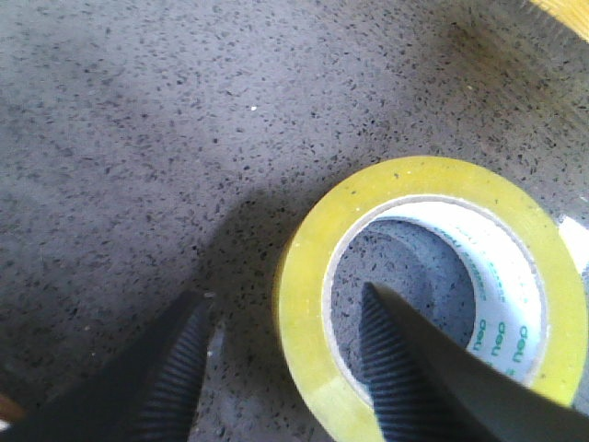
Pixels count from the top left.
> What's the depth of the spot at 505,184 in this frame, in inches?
around 6.7 in
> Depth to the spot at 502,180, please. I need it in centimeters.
around 17.1 cm
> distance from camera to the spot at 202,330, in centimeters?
around 10.9 cm
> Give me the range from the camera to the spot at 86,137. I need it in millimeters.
around 203 mm
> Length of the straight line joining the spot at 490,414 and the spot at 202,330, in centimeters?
around 6.7 cm
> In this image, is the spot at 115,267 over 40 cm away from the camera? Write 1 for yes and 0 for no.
0
